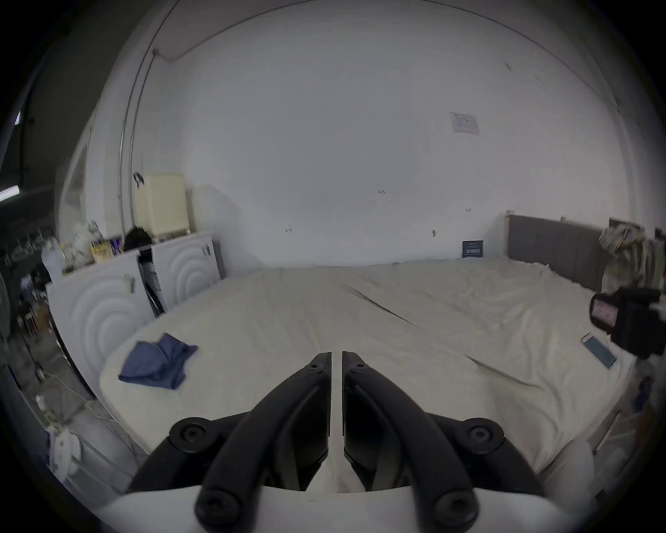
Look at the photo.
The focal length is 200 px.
does the spot at pixel (337, 353) sit closer to the lens than the spot at pixel (284, 178) does
Return a boolean.
Answer: true
please estimate depth for the spot at pixel (441, 377)
Answer in meters. Number only.
Answer: 0.35
At what distance from the camera does the spot at pixel (241, 166) appear in meters? Number only.
Answer: 1.25
